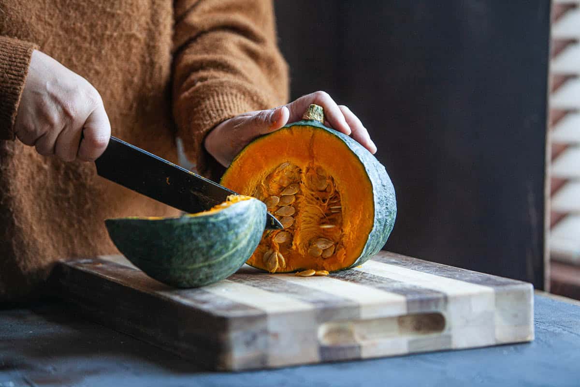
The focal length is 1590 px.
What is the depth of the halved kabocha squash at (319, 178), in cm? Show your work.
Opposite edges: (220, 184), (392, 184)
Actual span ≈ 15.6 cm
Span in the image = 392 - 220 = 172 px
Distance from the camera = focal length · actual span / span in the image = 1590 · 15.6 / 172 = 144.2 cm
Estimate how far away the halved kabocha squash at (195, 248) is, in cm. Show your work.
Opposite edges: (109, 238), (267, 209)
Actual span ≈ 13.4 cm
Span in the image = √((267 - 109)² + (238 - 209)²) = 161 px
Distance from the camera = focal length · actual span / span in the image = 1590 · 13.4 / 161 = 132.3 cm
